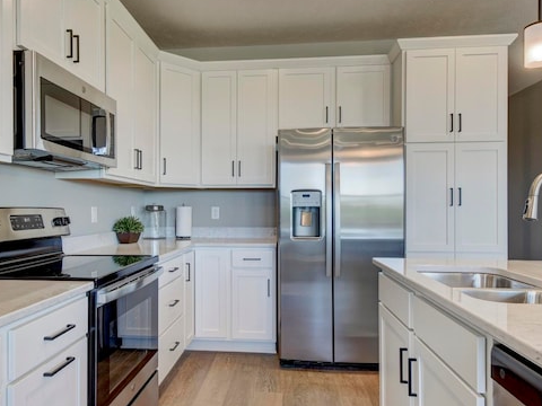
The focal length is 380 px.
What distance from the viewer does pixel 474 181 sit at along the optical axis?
3.08 m

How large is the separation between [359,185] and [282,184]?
1.86ft

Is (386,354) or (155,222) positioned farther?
(155,222)

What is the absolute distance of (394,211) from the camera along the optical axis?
288cm

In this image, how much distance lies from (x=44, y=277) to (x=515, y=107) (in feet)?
18.9

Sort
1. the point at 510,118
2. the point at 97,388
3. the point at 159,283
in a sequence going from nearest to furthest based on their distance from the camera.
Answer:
1. the point at 97,388
2. the point at 159,283
3. the point at 510,118

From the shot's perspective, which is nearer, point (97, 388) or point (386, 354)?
point (97, 388)

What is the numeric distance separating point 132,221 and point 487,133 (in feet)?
9.32

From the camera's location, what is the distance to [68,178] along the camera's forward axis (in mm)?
2184

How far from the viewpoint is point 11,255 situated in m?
1.68

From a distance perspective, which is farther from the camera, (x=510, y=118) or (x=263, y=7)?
(x=510, y=118)

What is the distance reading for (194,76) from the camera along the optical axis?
11.0 feet

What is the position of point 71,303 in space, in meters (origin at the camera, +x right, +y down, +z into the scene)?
(-0.69, 0.35, 1.28)

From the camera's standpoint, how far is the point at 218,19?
3.11 meters

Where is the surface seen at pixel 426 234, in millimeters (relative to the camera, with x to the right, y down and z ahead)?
(1209, 245, 3077)

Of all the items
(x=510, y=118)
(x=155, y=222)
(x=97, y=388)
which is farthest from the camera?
(x=510, y=118)

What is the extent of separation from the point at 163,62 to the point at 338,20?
1.49 meters

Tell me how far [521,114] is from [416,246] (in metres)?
3.21

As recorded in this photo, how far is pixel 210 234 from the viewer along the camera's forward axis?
364 centimetres

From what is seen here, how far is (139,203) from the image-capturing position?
3422mm

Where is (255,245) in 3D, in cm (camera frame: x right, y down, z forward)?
(-13, 34, 304)

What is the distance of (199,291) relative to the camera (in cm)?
307

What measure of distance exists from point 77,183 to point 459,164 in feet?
9.23
